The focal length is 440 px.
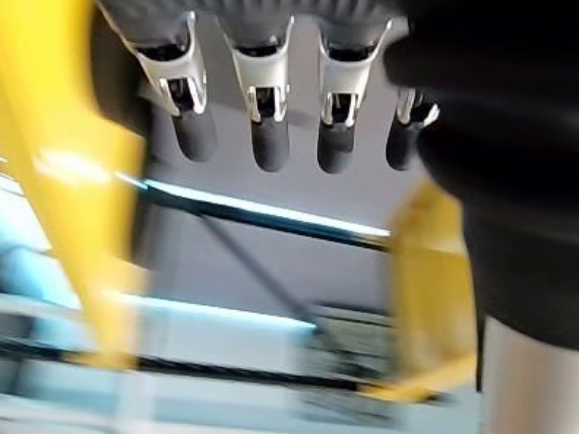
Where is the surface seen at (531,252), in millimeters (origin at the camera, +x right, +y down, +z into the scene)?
(36, 5, 63)

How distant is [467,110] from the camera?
6.2 centimetres

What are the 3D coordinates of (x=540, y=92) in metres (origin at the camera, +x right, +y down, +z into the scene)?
(0.028, -0.014, 0.050)

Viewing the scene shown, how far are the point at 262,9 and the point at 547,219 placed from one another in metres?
0.060

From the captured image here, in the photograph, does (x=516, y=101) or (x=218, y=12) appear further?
(x=218, y=12)

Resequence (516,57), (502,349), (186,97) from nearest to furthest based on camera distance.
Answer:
(516,57) → (502,349) → (186,97)

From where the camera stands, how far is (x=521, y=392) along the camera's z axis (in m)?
0.079

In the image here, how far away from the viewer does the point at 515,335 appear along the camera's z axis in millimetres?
74

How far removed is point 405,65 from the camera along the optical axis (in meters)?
0.066

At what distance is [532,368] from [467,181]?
0.038 m

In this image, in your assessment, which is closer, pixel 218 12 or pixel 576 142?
pixel 576 142

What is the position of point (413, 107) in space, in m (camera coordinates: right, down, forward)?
(0.036, -0.032, 0.131)

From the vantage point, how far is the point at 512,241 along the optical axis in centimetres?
6.4

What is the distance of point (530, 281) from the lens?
6.6cm

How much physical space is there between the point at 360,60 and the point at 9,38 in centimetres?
26.2

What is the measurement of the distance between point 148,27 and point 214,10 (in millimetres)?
23

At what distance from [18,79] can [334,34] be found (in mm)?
274

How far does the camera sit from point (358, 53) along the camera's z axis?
0.437 ft

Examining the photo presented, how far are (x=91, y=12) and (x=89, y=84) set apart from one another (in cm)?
5.4

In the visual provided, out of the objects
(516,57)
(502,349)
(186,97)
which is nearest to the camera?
(516,57)

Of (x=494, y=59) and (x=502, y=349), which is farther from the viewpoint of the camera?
(x=502, y=349)

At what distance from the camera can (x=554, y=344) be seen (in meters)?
0.069

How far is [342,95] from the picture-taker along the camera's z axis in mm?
155
